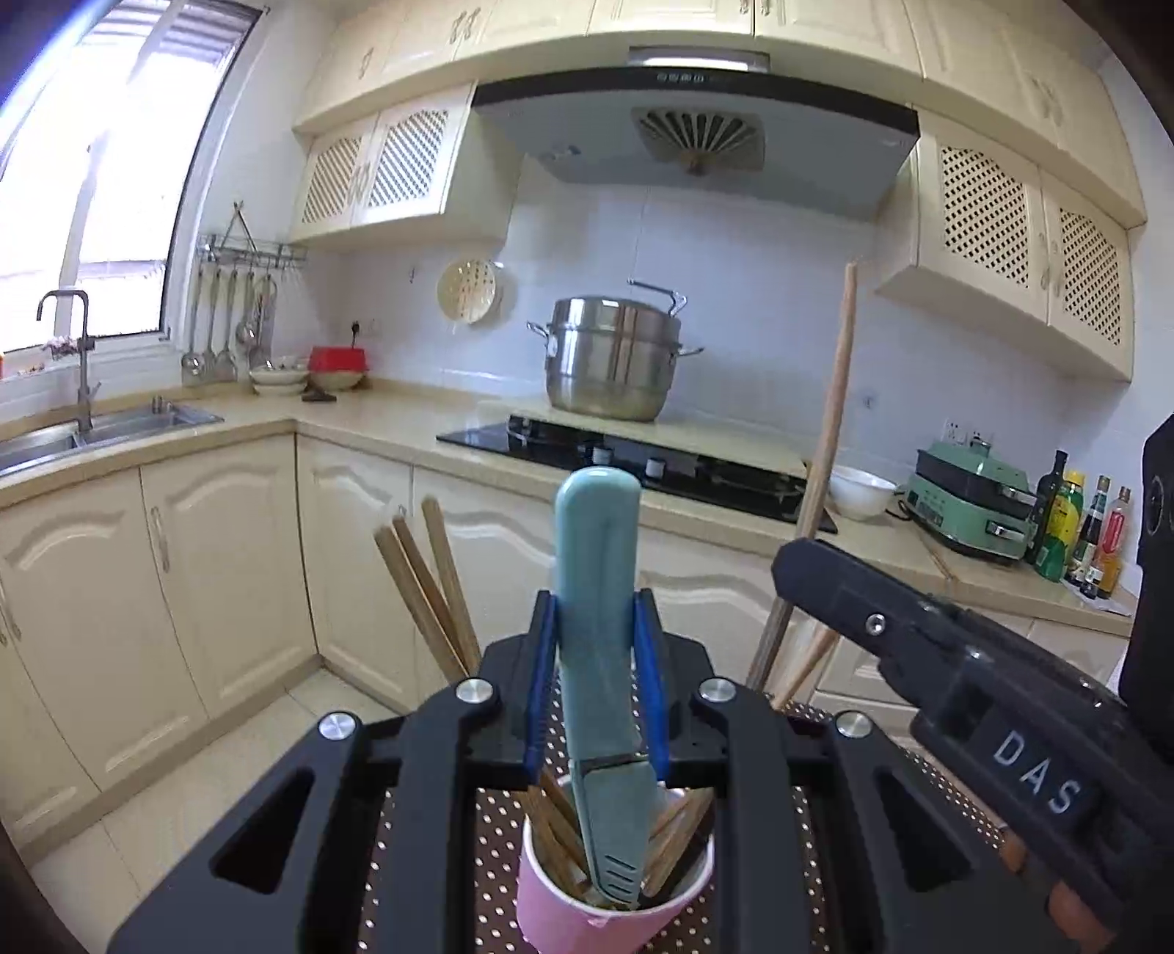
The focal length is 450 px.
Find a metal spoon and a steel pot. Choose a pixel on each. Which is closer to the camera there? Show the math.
Metal spoon: pixel (226, 369), depth ≈ 109.2 cm
Steel pot: pixel (613, 352), depth ≈ 85.5 cm
Compare the depths: 85.5 < 109.2
Closer to the camera: steel pot
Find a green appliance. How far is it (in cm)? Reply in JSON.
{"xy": [976, 501], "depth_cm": 61.5}
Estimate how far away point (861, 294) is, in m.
0.945
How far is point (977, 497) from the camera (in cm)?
61.3
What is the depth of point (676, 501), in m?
0.707
